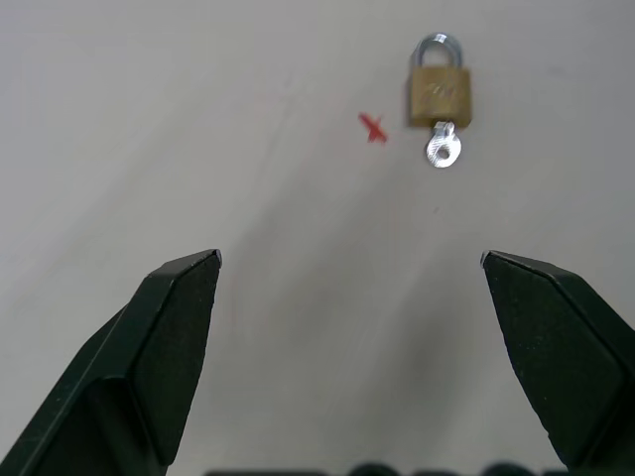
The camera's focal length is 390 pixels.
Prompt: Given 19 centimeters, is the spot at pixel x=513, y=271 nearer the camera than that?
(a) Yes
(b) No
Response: a

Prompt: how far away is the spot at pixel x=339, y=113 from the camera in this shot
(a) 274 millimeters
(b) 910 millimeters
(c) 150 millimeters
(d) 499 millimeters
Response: c

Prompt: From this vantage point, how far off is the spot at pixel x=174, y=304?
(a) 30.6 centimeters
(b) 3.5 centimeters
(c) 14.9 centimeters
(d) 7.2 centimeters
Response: d

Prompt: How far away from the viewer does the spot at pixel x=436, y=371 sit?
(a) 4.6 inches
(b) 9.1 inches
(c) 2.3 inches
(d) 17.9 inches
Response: a

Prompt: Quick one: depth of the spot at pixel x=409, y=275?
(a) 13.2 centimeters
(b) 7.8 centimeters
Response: a

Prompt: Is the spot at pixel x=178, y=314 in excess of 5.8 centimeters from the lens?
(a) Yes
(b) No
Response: a

